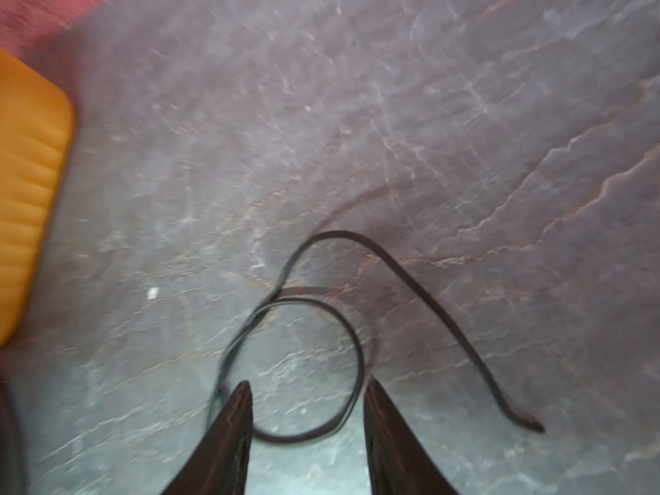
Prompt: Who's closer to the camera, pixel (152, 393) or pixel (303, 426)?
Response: Pixel (303, 426).

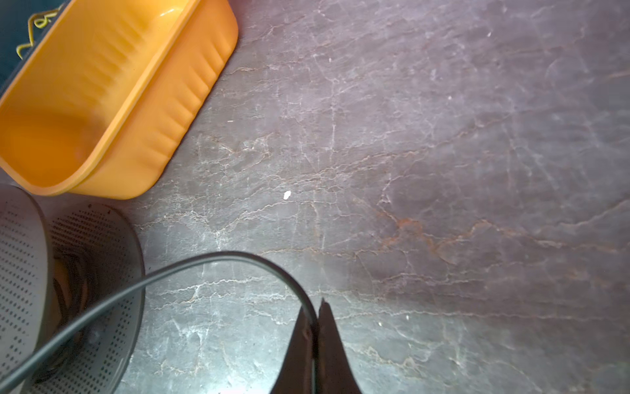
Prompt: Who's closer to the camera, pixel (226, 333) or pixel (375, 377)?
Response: Pixel (375, 377).

